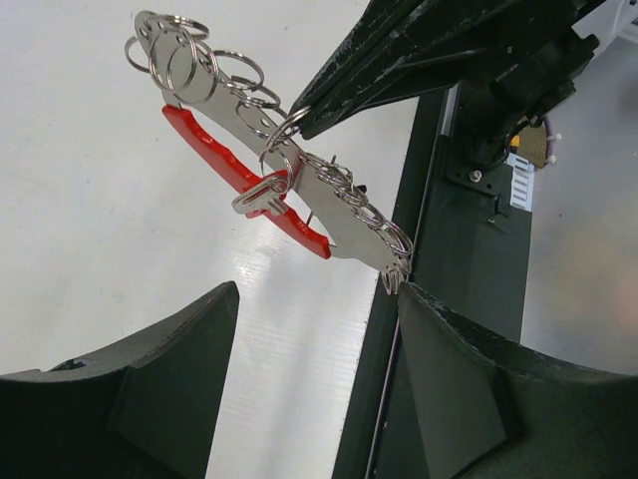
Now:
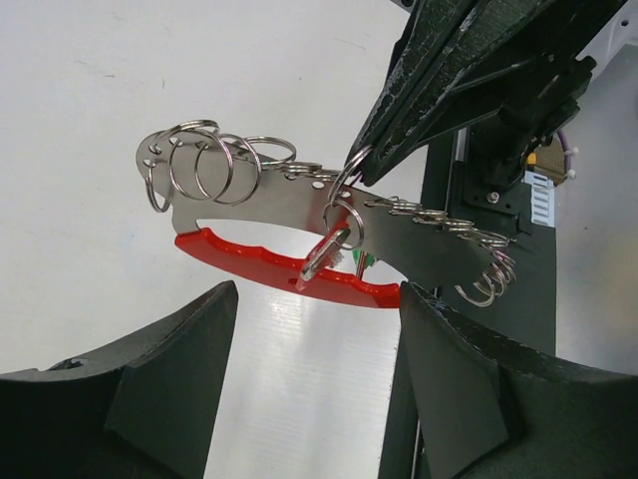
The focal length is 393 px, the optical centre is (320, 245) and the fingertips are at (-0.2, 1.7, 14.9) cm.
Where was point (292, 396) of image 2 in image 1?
[256, 365]
